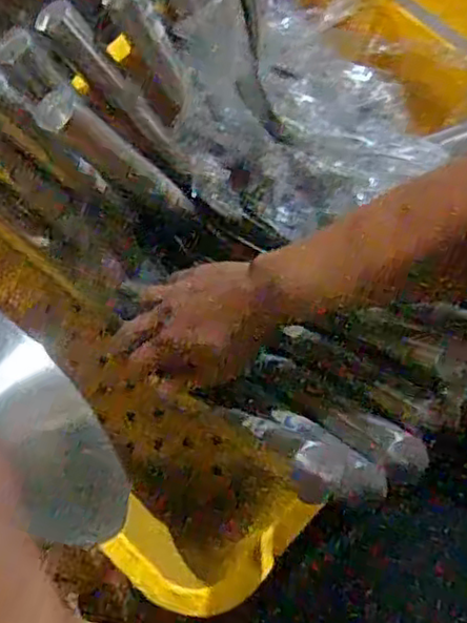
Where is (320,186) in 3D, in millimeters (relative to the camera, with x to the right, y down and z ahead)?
(79, -116, 629)

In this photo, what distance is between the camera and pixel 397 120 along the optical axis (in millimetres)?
611

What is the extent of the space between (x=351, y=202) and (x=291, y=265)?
15.7 cm

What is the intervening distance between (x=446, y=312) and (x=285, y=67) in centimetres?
26.6

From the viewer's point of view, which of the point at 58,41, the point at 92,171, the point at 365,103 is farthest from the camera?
the point at 365,103

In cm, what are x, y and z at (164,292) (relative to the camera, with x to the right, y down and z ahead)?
(-5.8, -1.7, 57.4)

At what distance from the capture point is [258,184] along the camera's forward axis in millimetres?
626

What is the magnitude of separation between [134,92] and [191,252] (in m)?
0.152

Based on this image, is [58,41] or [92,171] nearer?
[58,41]

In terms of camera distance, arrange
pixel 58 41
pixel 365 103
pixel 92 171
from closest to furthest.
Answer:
pixel 58 41 → pixel 92 171 → pixel 365 103

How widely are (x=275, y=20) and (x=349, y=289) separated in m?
0.263

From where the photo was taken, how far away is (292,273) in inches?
19.89

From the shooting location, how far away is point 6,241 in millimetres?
537

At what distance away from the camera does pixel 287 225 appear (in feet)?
2.070

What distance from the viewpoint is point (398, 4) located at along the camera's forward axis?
62.1 cm

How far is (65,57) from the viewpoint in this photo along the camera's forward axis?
0.501 metres

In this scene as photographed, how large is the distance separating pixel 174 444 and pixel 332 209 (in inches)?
10.20

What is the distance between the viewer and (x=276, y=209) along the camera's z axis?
63.0 cm

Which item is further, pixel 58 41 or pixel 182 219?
pixel 182 219

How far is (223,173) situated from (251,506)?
28.4 centimetres

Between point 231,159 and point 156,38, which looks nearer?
point 156,38

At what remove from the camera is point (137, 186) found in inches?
22.88

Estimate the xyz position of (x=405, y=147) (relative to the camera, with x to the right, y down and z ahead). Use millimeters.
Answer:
(148, -143, 594)
